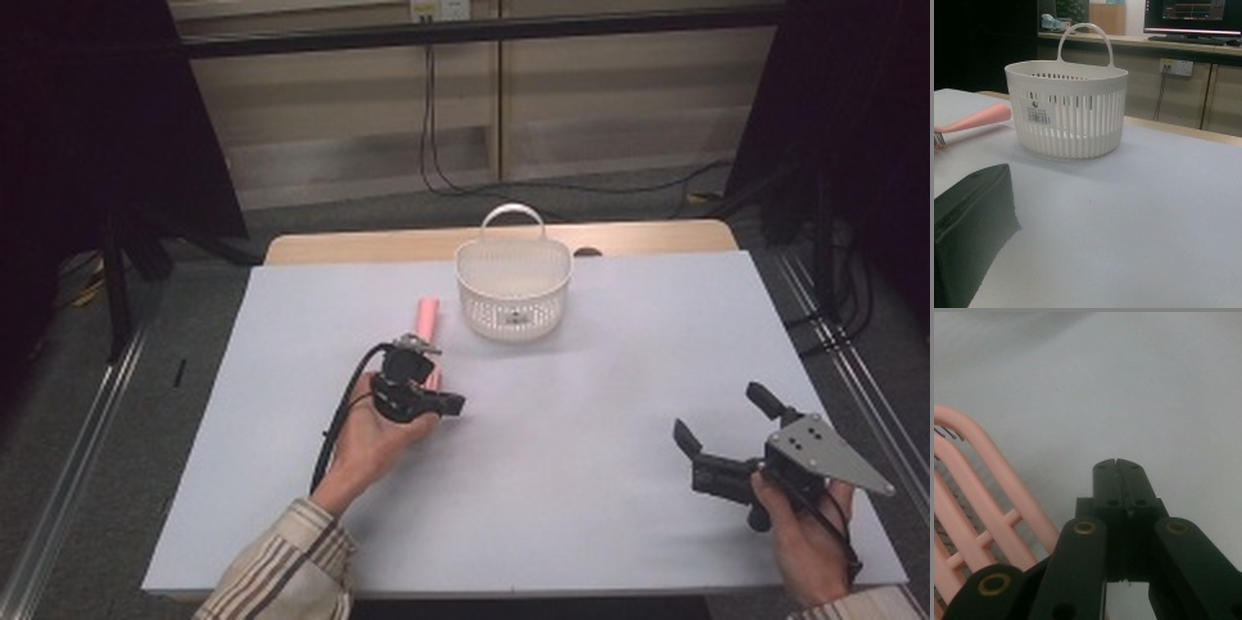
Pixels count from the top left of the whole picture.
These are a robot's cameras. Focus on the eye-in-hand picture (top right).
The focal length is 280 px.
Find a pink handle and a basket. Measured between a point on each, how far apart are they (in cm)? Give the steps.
Pink handle: pixel (978, 118), depth ≈ 38.9 cm
Basket: pixel (1066, 109), depth ≈ 31.4 cm
Gap across the image ≈ 14.0 cm
Depth gap = 38.9 − 31.4 = 7.5 cm
Total distance = √(gap across the image² + depth gap²) = √(14.0² + 7.5²) = 15.9 cm
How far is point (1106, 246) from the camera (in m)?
0.22
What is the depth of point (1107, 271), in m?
0.20
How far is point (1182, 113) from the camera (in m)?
1.55
